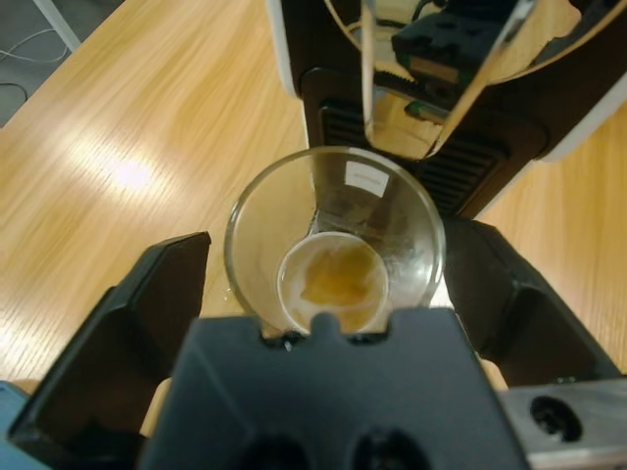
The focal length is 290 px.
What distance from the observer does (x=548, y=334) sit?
6.8 cm

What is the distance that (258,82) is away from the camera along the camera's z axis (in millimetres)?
272

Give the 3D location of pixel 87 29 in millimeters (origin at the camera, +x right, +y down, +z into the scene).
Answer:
(-1252, -1207, 1507)

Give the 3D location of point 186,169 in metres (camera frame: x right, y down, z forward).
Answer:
(-0.110, -0.069, 0.239)

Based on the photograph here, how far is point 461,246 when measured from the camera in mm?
99

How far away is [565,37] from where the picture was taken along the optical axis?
0.06 metres

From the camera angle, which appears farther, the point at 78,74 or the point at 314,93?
the point at 78,74

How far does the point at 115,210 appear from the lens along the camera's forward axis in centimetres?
22.7

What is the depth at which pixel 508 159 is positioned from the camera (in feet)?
0.33

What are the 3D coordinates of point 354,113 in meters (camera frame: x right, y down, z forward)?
(0.012, -0.050, 0.103)

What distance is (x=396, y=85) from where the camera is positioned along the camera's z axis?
66mm

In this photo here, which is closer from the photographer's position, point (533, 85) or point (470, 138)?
point (533, 85)

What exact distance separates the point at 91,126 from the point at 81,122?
0.01 meters

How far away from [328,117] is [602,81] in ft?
0.26

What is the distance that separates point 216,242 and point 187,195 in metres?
0.05

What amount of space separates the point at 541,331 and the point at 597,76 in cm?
6.5

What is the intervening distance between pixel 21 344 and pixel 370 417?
0.26 meters

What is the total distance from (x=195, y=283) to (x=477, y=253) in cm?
9.5

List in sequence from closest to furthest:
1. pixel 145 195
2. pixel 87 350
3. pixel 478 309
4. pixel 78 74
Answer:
pixel 87 350, pixel 478 309, pixel 145 195, pixel 78 74

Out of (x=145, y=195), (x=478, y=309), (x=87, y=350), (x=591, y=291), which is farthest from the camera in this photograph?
(x=145, y=195)

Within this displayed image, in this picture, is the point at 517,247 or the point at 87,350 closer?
the point at 87,350

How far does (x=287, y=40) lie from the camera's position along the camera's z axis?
0.296 feet

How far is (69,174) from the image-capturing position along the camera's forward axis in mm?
241
